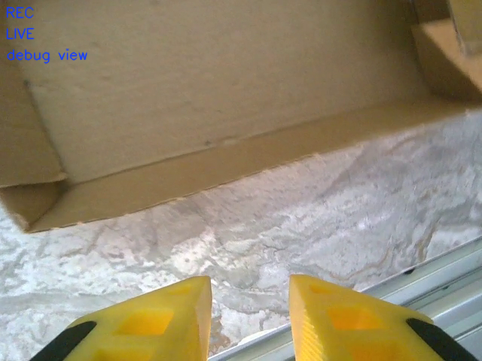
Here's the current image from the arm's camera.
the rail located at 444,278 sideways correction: 4.3 inches right
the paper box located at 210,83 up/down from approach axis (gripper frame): 2.1 inches up
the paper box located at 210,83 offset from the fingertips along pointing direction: 3.1 inches
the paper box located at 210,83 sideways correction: 0.7 inches left
